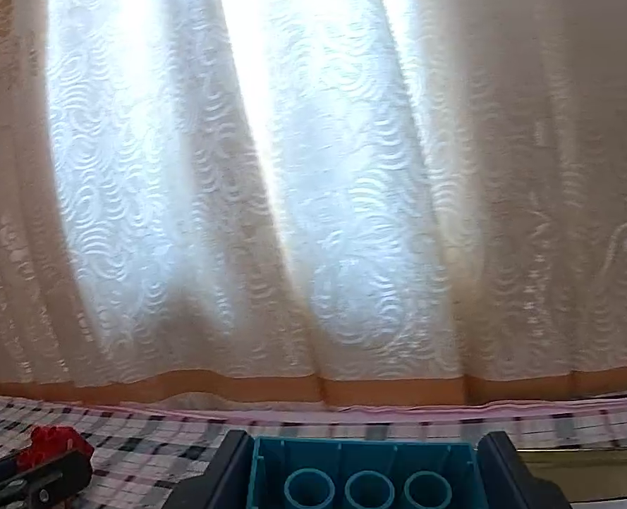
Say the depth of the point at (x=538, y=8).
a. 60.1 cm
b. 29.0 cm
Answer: b. 29.0 cm
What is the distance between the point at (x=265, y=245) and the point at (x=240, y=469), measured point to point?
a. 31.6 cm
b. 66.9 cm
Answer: a. 31.6 cm
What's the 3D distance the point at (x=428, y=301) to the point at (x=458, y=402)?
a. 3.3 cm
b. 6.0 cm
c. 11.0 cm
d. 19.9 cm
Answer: c. 11.0 cm
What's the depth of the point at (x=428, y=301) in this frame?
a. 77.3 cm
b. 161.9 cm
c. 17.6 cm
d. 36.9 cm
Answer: d. 36.9 cm
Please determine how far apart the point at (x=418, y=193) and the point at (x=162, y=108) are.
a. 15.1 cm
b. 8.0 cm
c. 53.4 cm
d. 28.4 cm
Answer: d. 28.4 cm
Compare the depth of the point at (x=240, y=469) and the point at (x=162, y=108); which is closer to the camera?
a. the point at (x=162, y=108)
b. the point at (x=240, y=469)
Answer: b. the point at (x=240, y=469)
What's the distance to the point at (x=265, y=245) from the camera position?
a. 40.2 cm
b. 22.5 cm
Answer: a. 40.2 cm
